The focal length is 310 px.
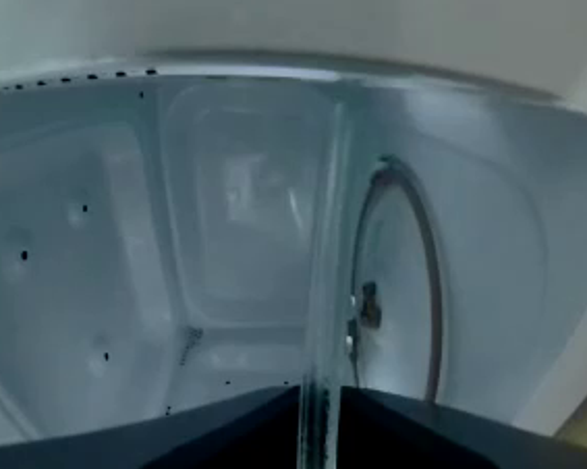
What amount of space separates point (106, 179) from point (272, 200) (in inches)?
5.35

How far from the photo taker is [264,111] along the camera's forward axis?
24.0cm

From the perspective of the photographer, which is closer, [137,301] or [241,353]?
[137,301]

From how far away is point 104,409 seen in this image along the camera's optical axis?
0.683ft

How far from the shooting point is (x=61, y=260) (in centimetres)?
19.0

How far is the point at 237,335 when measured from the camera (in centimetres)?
36.4

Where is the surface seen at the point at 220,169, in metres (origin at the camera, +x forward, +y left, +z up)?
(0.265, 0.063, 0.056)

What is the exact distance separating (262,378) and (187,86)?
0.30 metres

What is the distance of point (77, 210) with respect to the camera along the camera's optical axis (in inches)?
7.82

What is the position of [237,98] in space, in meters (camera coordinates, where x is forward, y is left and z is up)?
(0.236, 0.046, 0.107)

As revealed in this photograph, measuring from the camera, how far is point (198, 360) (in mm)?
340

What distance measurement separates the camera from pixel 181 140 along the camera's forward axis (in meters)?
0.25

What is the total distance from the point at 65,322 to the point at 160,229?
4.45 inches

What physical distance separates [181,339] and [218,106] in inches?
9.93

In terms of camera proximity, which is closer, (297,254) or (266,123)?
(266,123)

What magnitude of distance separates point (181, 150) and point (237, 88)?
70 millimetres

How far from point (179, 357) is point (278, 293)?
0.13 meters

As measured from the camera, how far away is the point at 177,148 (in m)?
0.25

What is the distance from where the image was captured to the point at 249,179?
270 mm

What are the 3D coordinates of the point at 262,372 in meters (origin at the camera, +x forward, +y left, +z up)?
(0.338, 0.037, -0.155)

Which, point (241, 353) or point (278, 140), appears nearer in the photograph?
point (278, 140)
